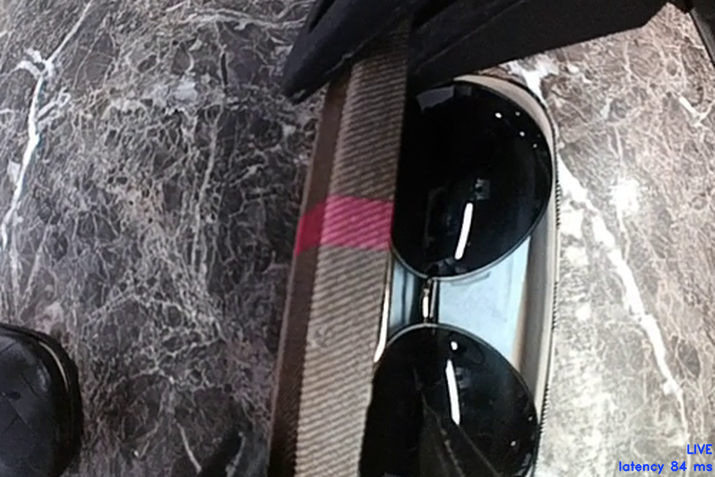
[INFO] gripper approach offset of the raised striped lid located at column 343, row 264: 1 cm
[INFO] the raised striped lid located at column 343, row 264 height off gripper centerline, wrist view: 4 cm up
